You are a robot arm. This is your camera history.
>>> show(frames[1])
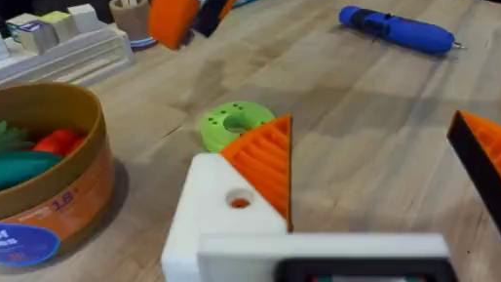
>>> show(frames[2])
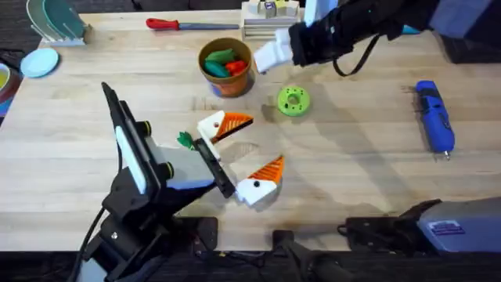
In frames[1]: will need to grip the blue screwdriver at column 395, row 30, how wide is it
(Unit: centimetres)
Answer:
about 4.5 cm
